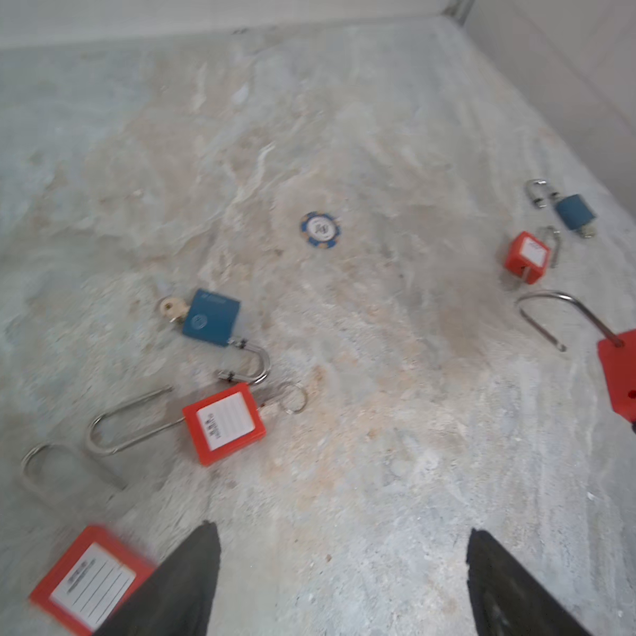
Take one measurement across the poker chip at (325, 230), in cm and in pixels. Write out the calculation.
Actual size ≈ 4.0 cm
Opposite edges: (300, 227), (340, 232)
Size in the image = √((340 − 300)² + (232 − 227)²) = 40 px
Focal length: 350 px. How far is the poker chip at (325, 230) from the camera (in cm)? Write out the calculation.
Distance from the camera = focal length × actual size ÷ size in the image = 350 × 4.0 ÷ 40 = 35.0 cm
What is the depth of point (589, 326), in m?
0.409
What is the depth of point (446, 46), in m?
0.567
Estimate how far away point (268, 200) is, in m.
0.349
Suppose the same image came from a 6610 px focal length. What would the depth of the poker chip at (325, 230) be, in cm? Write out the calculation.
Distance from the camera = focal length × actual size ÷ size in the image = 6610 × 4.0 ÷ 40 = 661.0 cm
